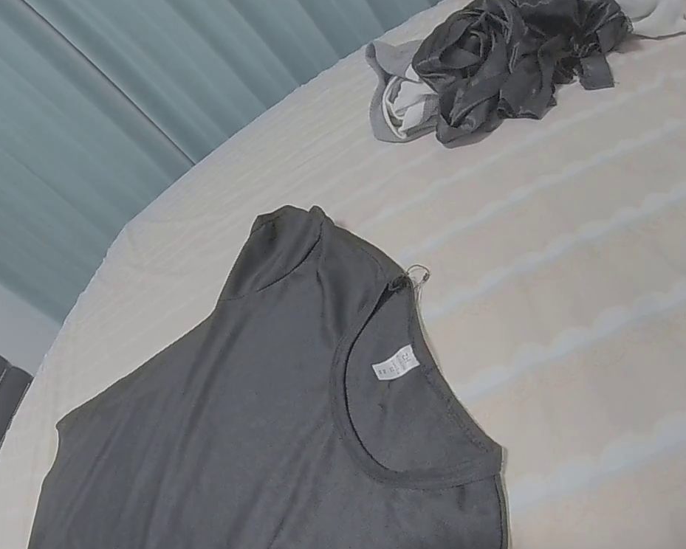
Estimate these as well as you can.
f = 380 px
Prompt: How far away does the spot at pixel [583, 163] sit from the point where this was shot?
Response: roughly 32.3 cm

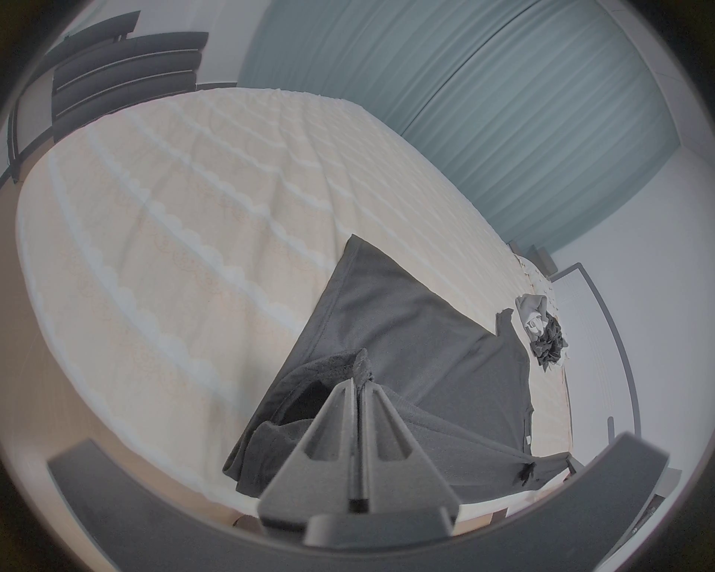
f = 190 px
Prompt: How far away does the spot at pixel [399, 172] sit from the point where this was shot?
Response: roughly 53.3 cm

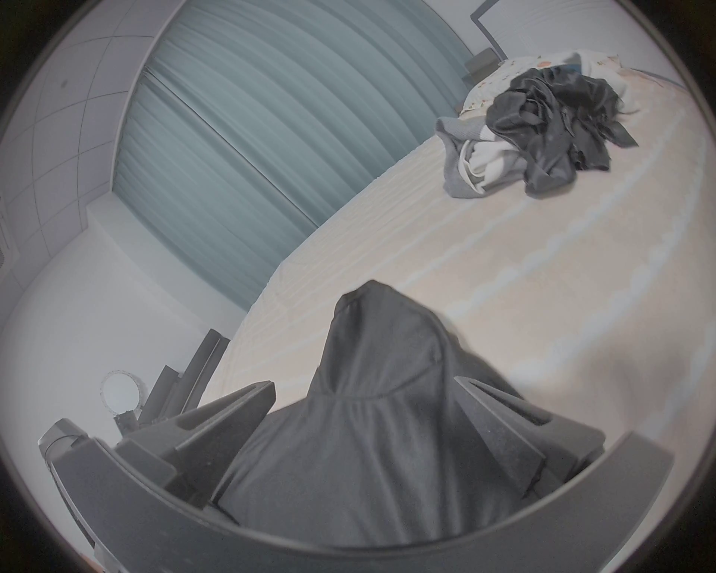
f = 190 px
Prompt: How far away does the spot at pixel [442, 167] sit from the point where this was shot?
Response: roughly 41.0 cm

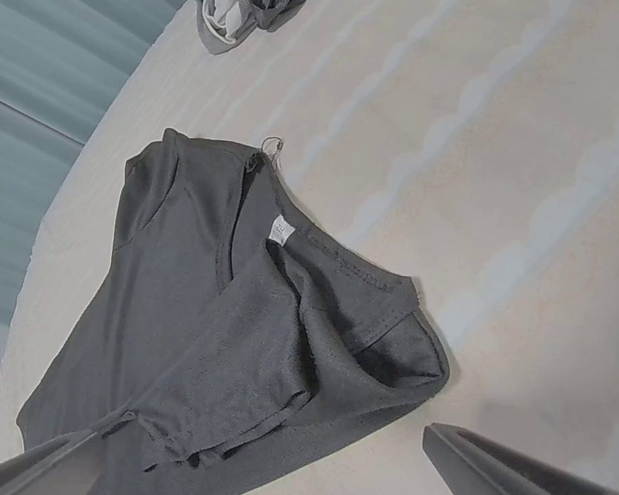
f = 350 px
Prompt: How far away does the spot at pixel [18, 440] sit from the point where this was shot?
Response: roughly 45.9 cm

